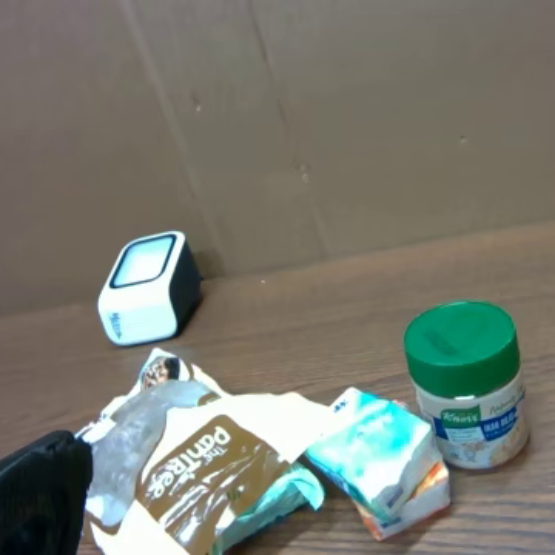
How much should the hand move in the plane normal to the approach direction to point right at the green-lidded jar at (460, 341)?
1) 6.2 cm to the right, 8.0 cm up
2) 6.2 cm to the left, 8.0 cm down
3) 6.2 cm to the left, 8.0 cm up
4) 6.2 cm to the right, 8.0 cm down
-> 4
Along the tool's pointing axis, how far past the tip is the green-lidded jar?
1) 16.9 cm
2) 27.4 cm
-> 1
